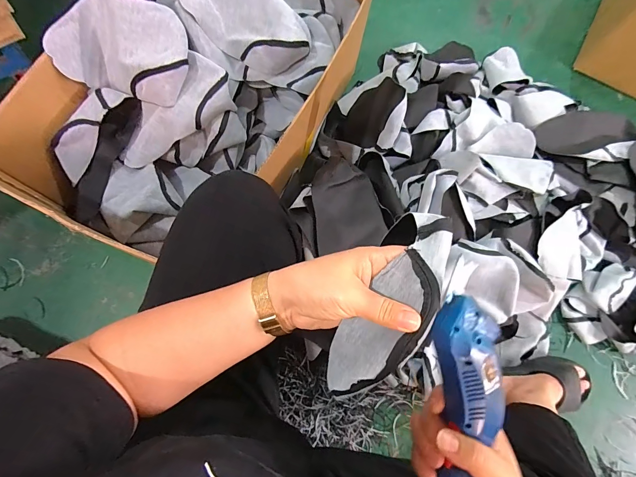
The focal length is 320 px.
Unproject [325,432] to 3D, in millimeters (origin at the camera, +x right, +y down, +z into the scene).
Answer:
(16, 419, 695)

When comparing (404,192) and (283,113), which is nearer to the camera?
(404,192)

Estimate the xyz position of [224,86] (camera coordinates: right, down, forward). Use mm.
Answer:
(-180, -292, 620)

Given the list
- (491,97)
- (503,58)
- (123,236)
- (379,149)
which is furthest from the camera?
(503,58)

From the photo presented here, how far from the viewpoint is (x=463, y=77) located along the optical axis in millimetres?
797

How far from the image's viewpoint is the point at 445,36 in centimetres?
106.3

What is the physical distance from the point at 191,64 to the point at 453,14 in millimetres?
891

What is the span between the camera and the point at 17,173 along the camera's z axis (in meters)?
0.594

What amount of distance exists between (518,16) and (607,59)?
30.8 cm

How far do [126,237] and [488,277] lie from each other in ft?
2.555

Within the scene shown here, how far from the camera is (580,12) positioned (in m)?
1.084

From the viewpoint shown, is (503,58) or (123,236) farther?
(503,58)

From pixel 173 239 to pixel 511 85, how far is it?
97.2 cm

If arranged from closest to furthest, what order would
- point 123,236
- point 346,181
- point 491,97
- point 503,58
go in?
point 346,181
point 123,236
point 491,97
point 503,58

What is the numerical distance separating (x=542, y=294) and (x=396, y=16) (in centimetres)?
97.6

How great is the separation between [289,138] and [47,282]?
661mm

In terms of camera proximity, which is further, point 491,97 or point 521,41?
point 521,41

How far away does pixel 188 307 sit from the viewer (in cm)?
29.2

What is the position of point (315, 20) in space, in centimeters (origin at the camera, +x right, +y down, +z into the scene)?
(-0.6, -49.8, 73.6)

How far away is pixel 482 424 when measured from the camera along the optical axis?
0.257 meters

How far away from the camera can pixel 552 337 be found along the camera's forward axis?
0.806m

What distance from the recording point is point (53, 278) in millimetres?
748

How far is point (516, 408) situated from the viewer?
1.825 feet
